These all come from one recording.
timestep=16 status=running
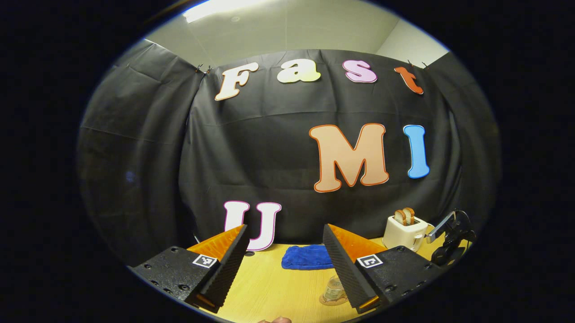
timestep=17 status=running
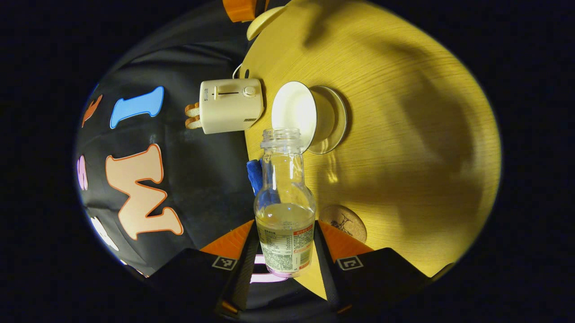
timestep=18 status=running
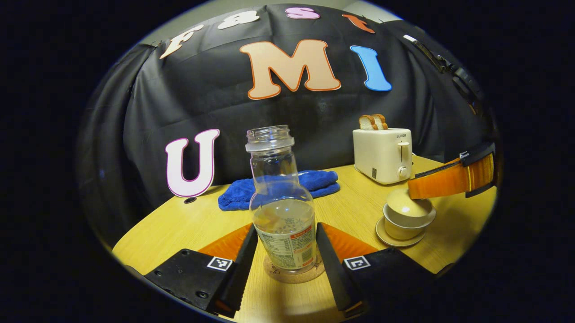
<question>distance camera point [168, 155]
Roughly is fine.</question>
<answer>About 469 mm.</answer>
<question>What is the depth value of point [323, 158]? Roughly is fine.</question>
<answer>545 mm.</answer>
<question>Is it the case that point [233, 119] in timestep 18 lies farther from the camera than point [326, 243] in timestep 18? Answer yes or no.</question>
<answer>yes</answer>
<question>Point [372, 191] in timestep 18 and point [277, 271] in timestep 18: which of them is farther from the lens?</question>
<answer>Point [372, 191] in timestep 18 is deeper.</answer>
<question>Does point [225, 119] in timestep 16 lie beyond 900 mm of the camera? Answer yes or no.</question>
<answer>no</answer>
